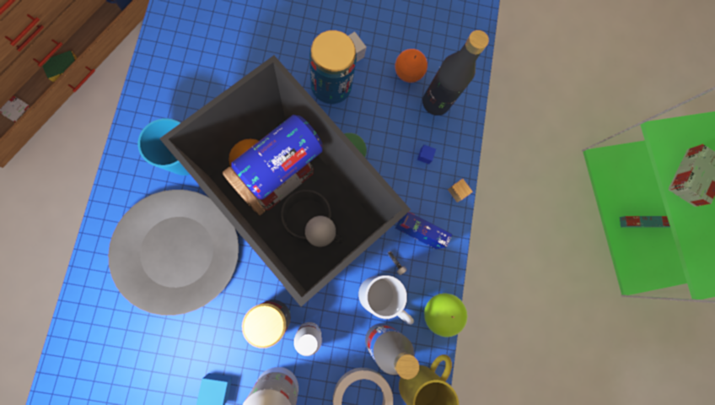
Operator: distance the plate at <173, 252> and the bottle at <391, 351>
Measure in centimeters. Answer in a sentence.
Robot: The distance of the plate at <173, 252> from the bottle at <391, 351> is about 43.3 centimetres.
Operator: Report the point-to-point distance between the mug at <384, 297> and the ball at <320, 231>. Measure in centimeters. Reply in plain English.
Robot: Straight-line distance, the mug at <384, 297> to the ball at <320, 231>: 20.8 centimetres.
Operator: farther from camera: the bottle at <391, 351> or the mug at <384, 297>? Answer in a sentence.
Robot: Out of the bottle at <391, 351> and the mug at <384, 297>, the one further from the camera is the mug.
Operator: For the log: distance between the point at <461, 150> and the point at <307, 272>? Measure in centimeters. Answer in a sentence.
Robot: In the real scene, the point at <461, 150> and the point at <307, 272> are separated by 39.1 centimetres, point to point.
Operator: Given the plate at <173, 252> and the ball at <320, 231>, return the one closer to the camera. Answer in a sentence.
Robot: Between the plate at <173, 252> and the ball at <320, 231>, the lens is nearest to the ball.
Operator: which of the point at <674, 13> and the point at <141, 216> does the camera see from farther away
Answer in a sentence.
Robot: Comparing the point at <674, 13> with the point at <141, 216>, the object at greater depth is the point at <674, 13>.
